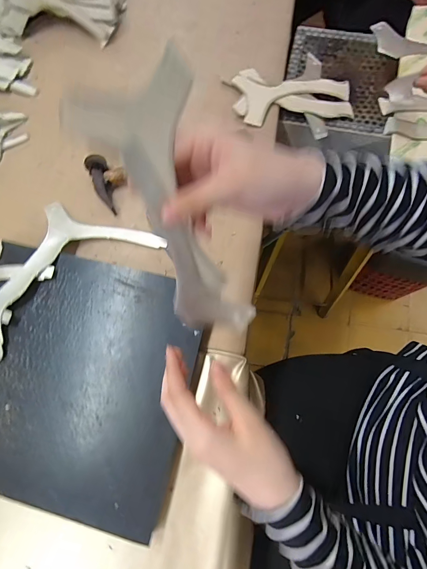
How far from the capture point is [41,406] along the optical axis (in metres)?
0.368

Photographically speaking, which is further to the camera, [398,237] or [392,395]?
[392,395]

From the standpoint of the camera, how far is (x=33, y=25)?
0.621 metres

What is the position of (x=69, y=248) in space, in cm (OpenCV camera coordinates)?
(-19.8, -4.6, 45.2)

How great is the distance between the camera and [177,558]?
1.058ft

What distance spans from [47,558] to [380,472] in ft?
1.298

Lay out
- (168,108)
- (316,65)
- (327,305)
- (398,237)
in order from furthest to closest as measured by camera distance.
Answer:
1. (327,305)
2. (316,65)
3. (398,237)
4. (168,108)

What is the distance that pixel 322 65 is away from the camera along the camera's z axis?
60.9cm

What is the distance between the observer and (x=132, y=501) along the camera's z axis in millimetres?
329

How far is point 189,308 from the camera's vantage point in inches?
12.34

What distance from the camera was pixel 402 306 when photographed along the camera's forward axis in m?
1.172

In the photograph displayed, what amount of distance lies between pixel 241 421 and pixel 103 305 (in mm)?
244

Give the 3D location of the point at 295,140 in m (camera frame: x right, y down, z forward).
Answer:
(0.135, -0.233, 0.592)

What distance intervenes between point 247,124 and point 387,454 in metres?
0.498

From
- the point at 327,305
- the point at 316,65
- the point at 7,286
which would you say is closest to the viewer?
the point at 7,286

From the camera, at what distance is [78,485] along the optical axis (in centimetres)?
33.2

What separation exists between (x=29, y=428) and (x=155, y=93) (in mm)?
365

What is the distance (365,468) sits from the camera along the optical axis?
1.307 feet

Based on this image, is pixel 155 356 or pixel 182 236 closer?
pixel 182 236

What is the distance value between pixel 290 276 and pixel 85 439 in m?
0.837

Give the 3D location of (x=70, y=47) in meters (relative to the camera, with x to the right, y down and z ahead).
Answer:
(-0.247, -0.398, 0.608)

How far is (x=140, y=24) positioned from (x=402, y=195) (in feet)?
1.762

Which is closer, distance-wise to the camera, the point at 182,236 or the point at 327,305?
the point at 182,236
